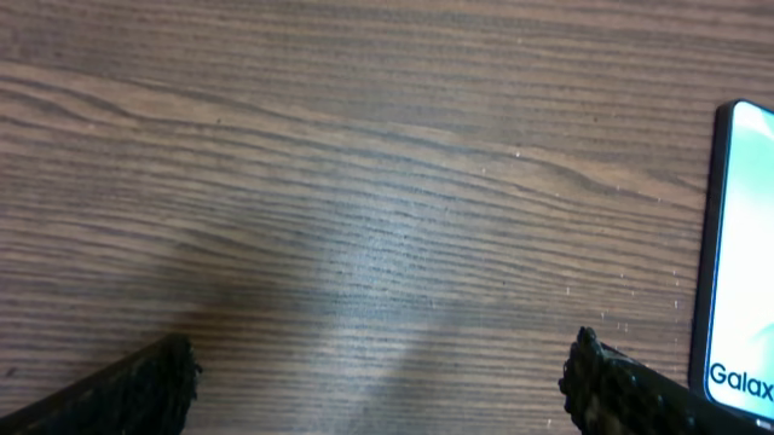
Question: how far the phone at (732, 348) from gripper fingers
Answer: 18 centimeters

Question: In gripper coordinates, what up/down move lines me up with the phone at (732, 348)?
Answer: down by 6 centimeters

